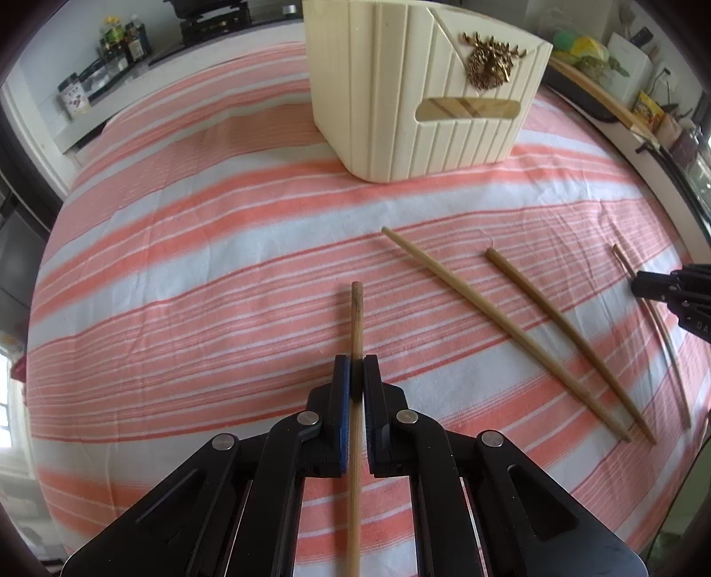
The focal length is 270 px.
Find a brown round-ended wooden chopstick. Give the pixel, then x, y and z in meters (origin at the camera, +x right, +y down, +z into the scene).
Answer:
(356,320), at (0.002, 0.013, 0.133)

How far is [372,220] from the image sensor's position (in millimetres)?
165

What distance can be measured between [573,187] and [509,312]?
0.18 meters

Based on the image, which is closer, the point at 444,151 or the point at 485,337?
the point at 485,337

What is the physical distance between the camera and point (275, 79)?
0.885 feet

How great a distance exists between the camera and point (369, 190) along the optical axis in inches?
6.95

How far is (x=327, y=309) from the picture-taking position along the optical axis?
140 millimetres

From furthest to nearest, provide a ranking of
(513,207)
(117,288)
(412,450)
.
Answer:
(513,207)
(117,288)
(412,450)

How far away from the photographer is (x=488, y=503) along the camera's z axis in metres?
0.05

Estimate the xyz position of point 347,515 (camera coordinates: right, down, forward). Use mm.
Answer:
(-3, 103, 97)

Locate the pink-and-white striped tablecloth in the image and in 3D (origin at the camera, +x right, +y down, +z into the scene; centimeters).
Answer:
[177, 266], at (-11.2, -1.8, 15.0)

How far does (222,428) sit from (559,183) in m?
0.33

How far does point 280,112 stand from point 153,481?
31.6 cm

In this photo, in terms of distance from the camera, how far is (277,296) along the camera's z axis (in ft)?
0.47

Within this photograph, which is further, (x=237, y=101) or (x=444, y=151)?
(x=237, y=101)

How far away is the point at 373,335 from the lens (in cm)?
13.5

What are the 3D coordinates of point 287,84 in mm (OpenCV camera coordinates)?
(-81, -256, 258)

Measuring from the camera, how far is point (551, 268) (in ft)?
0.50

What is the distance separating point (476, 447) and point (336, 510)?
0.257 ft

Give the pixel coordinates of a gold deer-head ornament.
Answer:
(489, 61)

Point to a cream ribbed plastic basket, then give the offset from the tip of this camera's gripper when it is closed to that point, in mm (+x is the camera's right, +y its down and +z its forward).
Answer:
(378, 111), offset (14, -138, -1)
